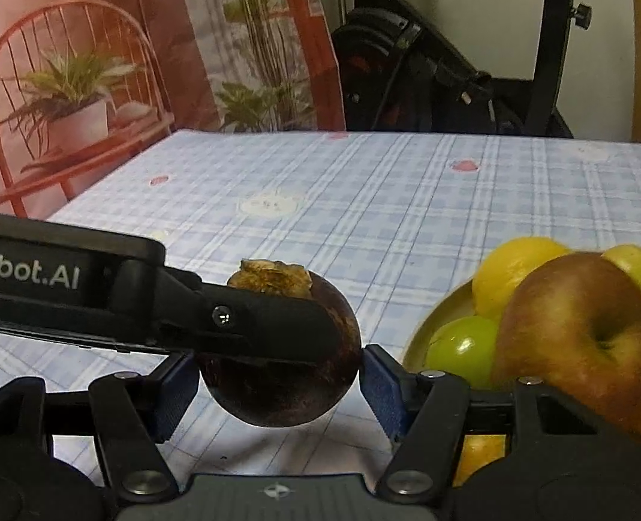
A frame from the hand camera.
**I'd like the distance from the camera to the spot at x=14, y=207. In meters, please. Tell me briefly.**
The depth of the spot at x=14, y=207 is 0.812 meters.

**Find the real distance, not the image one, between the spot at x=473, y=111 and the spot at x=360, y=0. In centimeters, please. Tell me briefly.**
Measured in 3D, the distance from the spot at x=473, y=111 to the spot at x=360, y=0 is 47.0 centimeters.

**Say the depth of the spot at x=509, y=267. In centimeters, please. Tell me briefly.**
The z-distance from the camera to the spot at x=509, y=267 is 19.9 centimeters.

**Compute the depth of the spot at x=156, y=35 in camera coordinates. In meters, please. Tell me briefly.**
From the lens, the spot at x=156, y=35 is about 0.881 meters away.

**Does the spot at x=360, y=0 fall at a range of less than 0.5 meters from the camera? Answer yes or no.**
no

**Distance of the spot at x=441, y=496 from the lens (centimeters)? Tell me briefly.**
The spot at x=441, y=496 is at a depth of 5.7 centimeters.

